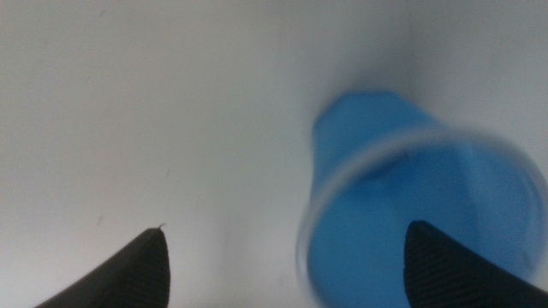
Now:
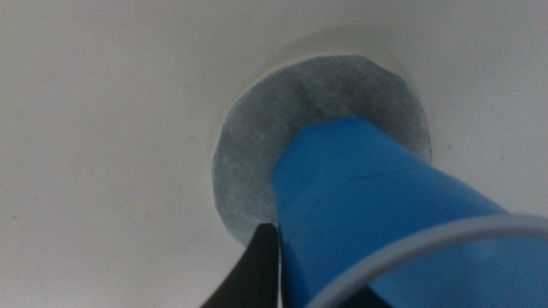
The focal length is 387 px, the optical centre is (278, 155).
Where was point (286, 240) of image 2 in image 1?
on the gripper
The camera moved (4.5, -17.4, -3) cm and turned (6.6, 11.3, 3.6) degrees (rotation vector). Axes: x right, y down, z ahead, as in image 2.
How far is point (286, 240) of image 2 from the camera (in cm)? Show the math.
Same point in image 1: it moves with the camera, so can't triangulate
Depth ≈ 11.5 cm
